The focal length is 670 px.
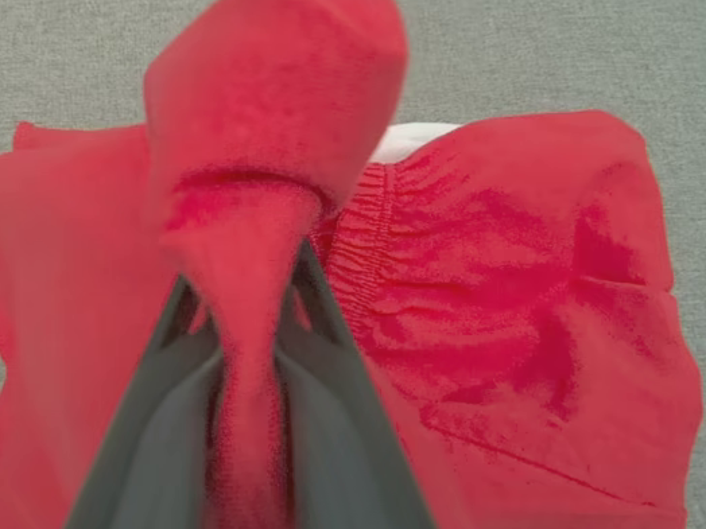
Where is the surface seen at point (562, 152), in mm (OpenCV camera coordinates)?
(76, -42, 262)

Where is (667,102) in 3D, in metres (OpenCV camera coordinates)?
(0.144, -0.076, 0.332)

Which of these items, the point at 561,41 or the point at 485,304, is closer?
the point at 485,304

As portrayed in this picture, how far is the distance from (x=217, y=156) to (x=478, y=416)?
15.7 centimetres

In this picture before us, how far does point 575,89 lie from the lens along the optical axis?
0.32 meters

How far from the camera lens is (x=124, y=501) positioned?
6.1cm

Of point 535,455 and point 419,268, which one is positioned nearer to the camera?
point 535,455

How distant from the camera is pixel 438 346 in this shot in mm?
242

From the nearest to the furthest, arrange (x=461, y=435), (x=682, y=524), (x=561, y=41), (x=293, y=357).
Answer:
(x=293, y=357) → (x=461, y=435) → (x=682, y=524) → (x=561, y=41)

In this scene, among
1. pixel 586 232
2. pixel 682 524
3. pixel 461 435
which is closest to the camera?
pixel 461 435

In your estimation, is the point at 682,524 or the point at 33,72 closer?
the point at 682,524

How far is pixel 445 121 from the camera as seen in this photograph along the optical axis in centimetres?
30.1

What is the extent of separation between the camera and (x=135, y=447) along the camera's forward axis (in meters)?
0.07

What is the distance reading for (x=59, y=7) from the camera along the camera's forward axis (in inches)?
11.52

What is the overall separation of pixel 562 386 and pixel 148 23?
0.23 m

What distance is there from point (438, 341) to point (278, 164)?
0.17 meters

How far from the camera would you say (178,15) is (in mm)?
298

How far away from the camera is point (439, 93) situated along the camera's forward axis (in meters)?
0.31

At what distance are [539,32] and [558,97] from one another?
0.04m

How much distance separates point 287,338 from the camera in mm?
83

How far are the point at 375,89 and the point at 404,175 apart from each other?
16.1 centimetres

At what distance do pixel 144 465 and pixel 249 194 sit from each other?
1.45 inches

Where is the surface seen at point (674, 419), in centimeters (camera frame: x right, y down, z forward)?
(9.6, 4.6, 23.0)
